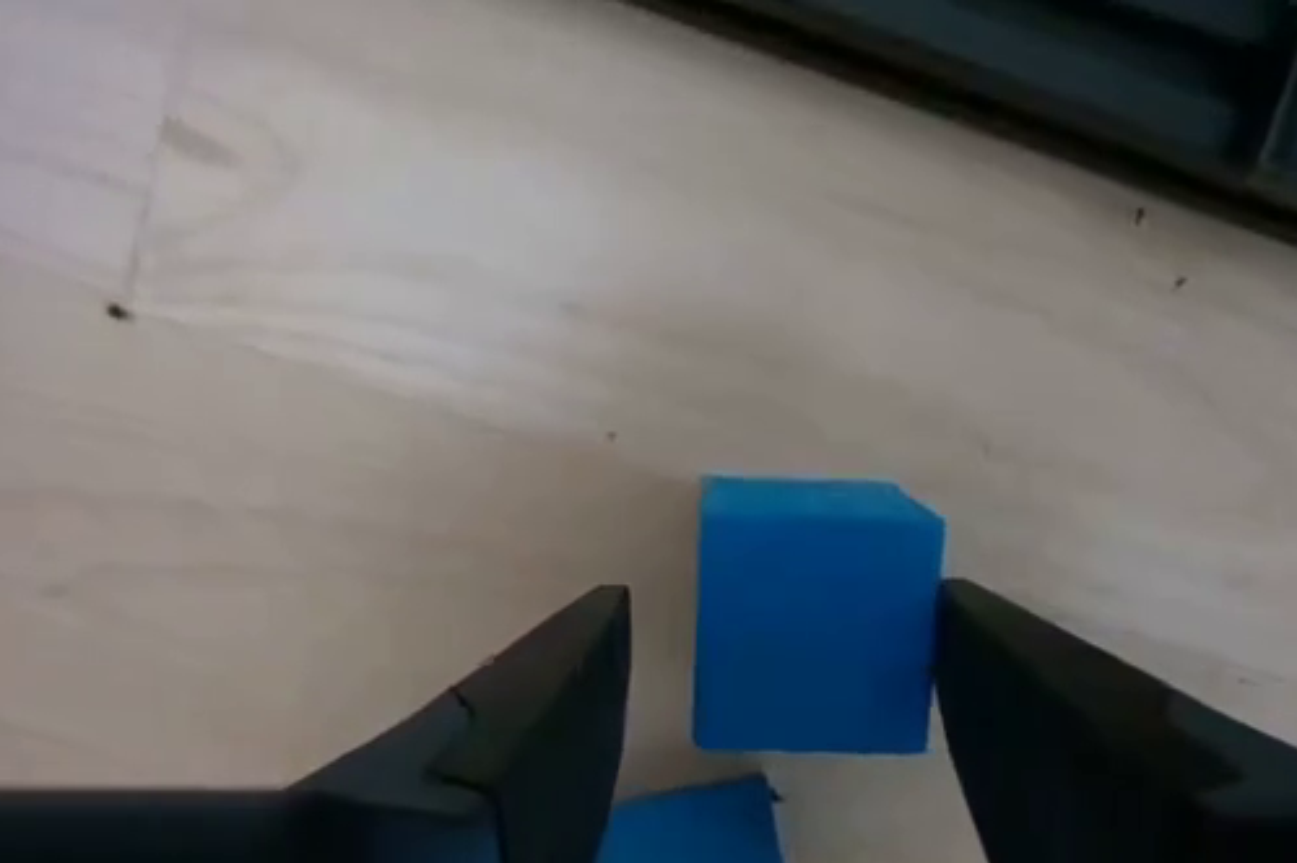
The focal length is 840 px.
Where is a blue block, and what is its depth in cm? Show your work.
Location: (820, 554)
Edges: (696, 613), (933, 619)
Size in pixels = √((933 - 696)² + (619 - 613)²) = 237 px
Actual size ≈ 2.9 cm
Distance = focal length · actual size / size in pixels = 840 · 2.9 / 237 = 10.3 cm
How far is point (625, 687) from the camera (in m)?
0.10
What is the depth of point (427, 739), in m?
0.07
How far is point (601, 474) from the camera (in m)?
0.13
